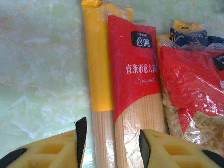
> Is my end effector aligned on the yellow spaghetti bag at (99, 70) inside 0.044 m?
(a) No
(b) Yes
(b) Yes
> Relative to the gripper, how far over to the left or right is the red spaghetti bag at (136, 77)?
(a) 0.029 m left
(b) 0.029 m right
(b) 0.029 m right
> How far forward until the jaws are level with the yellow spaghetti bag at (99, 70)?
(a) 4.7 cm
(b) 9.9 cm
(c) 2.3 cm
(b) 9.9 cm
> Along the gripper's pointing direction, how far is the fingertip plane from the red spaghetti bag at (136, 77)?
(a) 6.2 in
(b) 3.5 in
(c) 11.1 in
(b) 3.5 in
